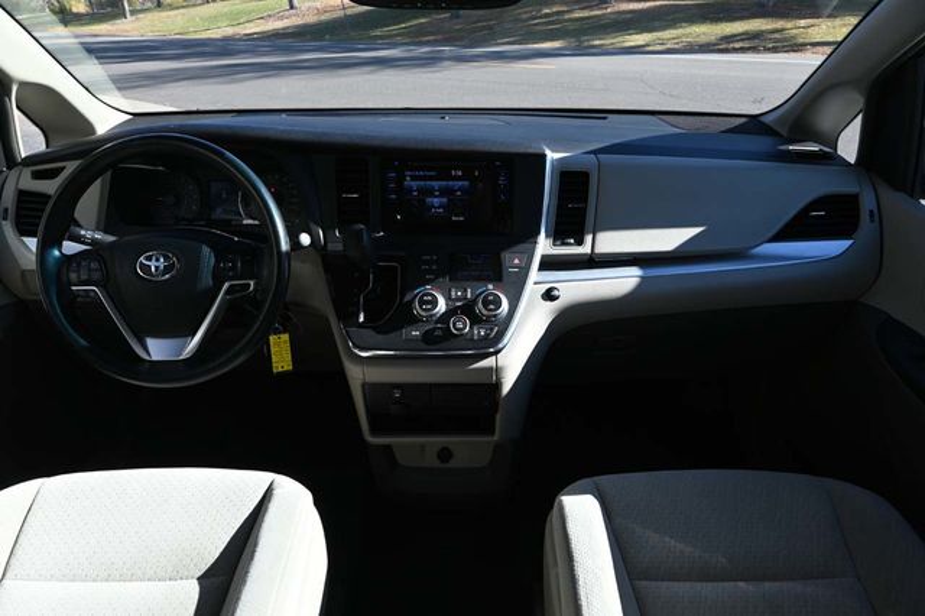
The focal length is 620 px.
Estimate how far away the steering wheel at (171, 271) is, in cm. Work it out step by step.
Endpoints: (35, 260), (290, 260)
Real size ≈ 39.7 cm
Size in the image = 290 - 35 = 255 px
Depth = focal length · real size / size in the image = 620 · 39.7 / 255 = 96.5 cm
